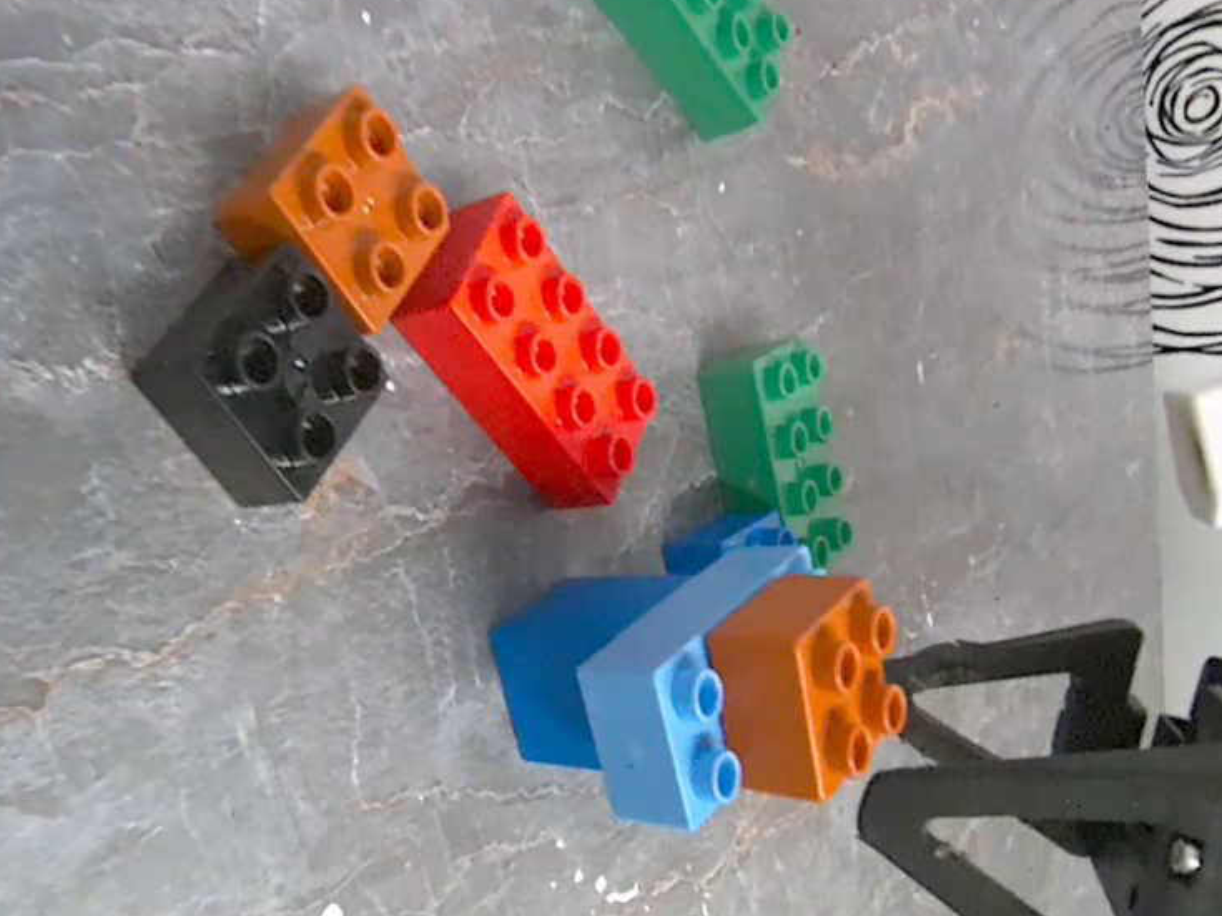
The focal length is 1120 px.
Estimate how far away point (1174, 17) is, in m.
0.715
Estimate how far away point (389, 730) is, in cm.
23.4
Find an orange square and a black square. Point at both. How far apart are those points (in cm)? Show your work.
Orange square: pixel (338, 190), depth ~ 20.2 cm
Black square: pixel (260, 371), depth ~ 19.0 cm
Gap across the image ~ 3.5 cm
Depth gap = 20.2 - 19.0 = 1.2 cm
Total distance = sqrt(gap across the image**2 + depth gap**2) = sqrt(3.5**2 + 1.2**2) = 3.7 cm
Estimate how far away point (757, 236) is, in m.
0.349
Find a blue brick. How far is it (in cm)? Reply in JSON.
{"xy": [647, 682], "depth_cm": 20.7}
